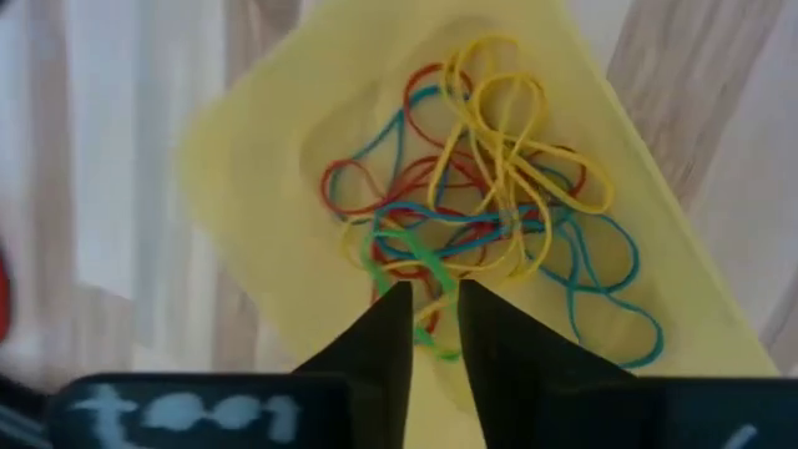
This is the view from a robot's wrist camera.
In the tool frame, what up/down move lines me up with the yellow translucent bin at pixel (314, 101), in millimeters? up by 47 millimeters
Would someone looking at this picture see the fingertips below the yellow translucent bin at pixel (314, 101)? yes
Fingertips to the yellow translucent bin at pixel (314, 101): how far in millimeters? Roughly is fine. 121 millimeters
